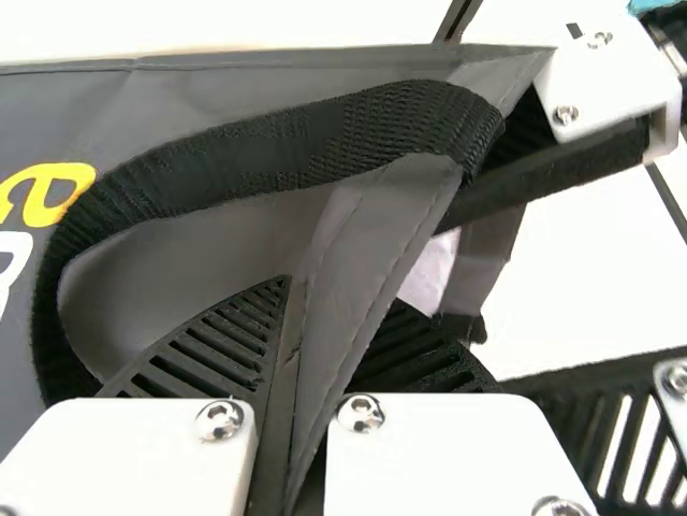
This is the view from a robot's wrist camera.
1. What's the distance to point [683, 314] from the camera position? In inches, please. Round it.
~17 in
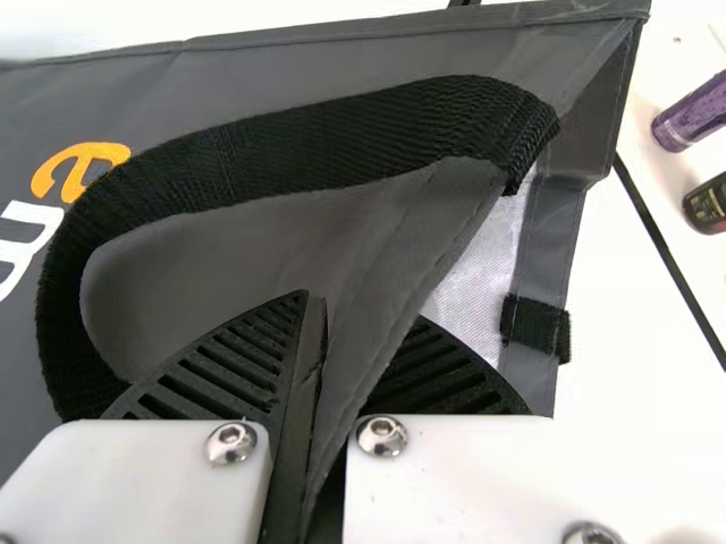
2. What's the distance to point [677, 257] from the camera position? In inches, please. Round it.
~20 in
